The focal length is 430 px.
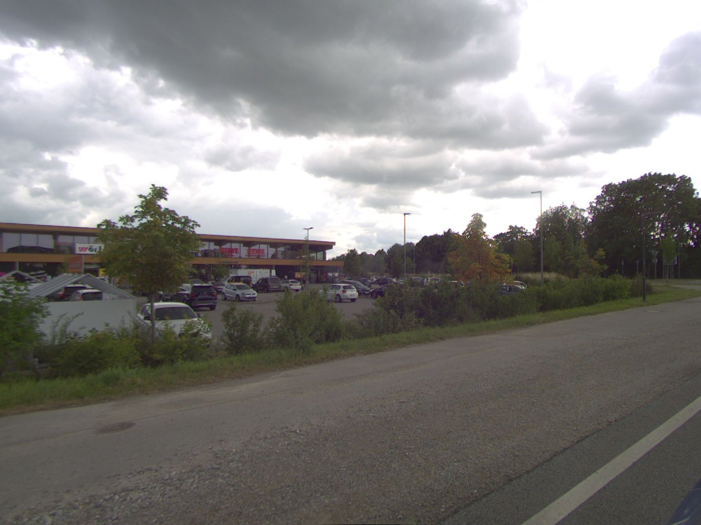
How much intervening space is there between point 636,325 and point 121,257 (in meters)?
13.2

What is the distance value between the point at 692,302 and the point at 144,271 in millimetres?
21850

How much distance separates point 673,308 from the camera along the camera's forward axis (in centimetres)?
1602

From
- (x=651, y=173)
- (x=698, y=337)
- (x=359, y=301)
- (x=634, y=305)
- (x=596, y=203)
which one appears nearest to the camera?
(x=698, y=337)

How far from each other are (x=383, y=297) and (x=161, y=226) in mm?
8707

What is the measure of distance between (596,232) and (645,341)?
236ft

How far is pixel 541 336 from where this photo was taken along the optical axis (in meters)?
10.0

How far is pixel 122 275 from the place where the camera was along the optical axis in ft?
39.6

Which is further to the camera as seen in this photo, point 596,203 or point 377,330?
point 596,203

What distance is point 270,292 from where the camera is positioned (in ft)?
159

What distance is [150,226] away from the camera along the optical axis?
11.3 meters

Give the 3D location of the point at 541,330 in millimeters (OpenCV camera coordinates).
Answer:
(4976, 1696, 11144)

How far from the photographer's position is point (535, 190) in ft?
107

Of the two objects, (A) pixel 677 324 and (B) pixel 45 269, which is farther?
(B) pixel 45 269

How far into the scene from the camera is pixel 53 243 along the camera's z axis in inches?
2415

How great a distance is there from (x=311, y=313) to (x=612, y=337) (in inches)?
290

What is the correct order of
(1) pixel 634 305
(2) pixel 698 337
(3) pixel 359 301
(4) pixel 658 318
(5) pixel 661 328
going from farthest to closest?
(3) pixel 359 301 → (1) pixel 634 305 → (4) pixel 658 318 → (5) pixel 661 328 → (2) pixel 698 337

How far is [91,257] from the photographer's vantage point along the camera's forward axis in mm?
11263

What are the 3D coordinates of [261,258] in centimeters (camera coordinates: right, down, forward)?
(-1433, -62, 7136)

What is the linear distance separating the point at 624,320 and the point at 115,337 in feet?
45.1

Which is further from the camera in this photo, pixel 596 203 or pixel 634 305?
pixel 596 203

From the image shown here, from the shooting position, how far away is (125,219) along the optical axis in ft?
37.4

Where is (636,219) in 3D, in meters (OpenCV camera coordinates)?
(43.78, -6.29, 64.48)
